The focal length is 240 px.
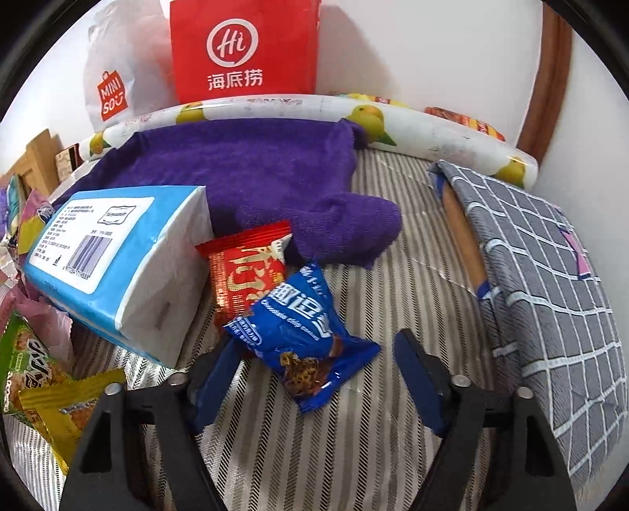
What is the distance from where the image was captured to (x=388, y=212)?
0.13 metres

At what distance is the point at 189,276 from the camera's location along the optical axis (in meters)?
0.12

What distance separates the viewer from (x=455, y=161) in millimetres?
280

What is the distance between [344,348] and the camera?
0.373 ft

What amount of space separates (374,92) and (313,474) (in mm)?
516

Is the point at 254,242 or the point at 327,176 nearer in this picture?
the point at 254,242

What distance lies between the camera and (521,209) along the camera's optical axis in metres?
0.19

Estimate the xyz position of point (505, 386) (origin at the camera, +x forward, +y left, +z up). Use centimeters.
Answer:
(9.7, -10.8, -6.9)

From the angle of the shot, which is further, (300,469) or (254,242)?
(254,242)

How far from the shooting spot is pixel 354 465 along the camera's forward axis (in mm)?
85

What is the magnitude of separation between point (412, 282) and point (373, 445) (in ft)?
0.35

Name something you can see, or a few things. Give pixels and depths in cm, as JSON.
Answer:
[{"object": "red snack packet", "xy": [245, 271], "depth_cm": 11.5}, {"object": "blue cookie packet", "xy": [303, 334], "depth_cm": 10.4}, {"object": "blue tissue box", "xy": [117, 267], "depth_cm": 7.7}, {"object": "striped bed", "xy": [374, 452], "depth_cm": 8.9}]

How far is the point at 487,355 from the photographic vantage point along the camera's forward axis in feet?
0.40

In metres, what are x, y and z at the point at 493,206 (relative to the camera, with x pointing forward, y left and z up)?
(0.165, -0.151, 0.053)

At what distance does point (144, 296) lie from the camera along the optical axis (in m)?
0.08

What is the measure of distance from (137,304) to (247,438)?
0.08 m

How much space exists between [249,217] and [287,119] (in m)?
0.20

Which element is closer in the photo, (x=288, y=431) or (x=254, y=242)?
(x=288, y=431)
